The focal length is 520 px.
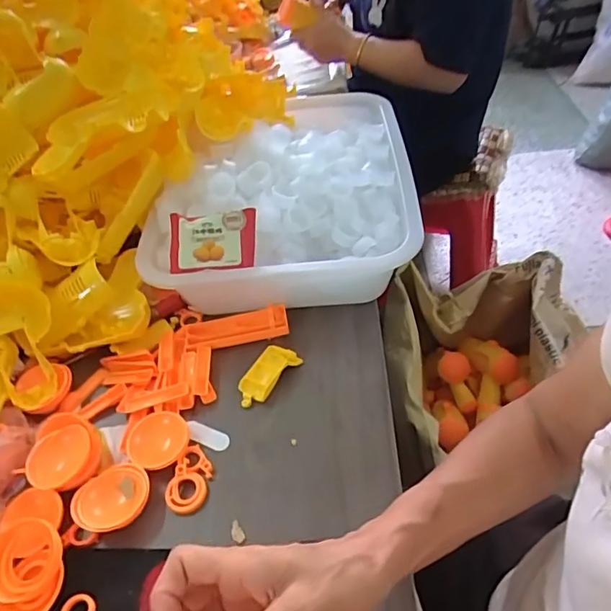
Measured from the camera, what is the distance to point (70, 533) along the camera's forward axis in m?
0.424

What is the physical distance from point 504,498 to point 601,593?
114mm

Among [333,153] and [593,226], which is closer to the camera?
[333,153]

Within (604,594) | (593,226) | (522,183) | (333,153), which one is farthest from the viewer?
(522,183)

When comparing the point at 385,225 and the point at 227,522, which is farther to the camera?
the point at 385,225

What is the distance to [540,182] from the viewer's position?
6.810ft

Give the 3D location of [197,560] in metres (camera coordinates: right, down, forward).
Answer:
(-0.060, 0.141, 0.285)

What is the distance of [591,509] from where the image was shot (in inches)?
11.12

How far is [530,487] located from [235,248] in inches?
12.96

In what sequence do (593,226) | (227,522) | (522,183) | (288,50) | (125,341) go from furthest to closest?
(522,183), (593,226), (288,50), (125,341), (227,522)

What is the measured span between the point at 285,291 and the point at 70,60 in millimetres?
408

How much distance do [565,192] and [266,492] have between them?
1950mm

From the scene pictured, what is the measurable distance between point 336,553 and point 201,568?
0.076 metres

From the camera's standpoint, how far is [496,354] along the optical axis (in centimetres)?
97.9

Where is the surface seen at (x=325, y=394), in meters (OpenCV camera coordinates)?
(0.019, 0.085, 0.491)

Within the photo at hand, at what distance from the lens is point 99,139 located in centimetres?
55.1

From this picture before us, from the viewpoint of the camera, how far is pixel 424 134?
0.951m

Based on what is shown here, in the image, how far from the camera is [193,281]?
512 mm

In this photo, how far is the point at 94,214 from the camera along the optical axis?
62.5cm

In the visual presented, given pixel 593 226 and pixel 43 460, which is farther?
pixel 593 226

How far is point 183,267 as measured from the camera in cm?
51.3

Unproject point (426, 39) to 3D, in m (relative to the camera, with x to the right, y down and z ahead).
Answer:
(0.207, -0.456, 0.887)

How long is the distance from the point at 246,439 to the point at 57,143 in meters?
0.376
